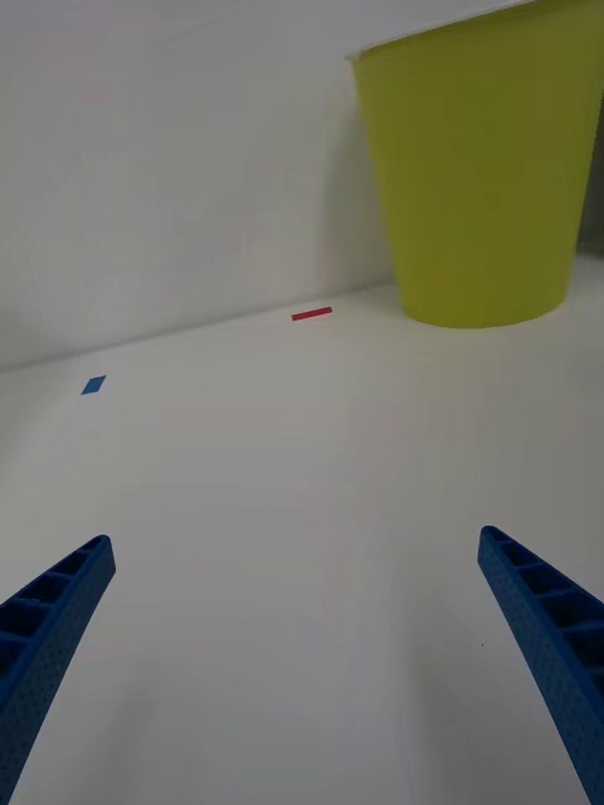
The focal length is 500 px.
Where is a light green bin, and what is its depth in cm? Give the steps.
Location: (483, 160)
Opposite edges: (475, 18), (537, 316)
Size in pixels = √((537 − 475)² + (316 − 18)²) = 304 px
Physical size ≈ 23.6 cm
Distance from the camera = focal length × physical size ÷ size in pixels = 500 × 23.6 ÷ 304 = 38.8 cm
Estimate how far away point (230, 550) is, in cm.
28.1
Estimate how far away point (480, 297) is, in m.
0.435
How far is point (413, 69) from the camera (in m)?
0.340
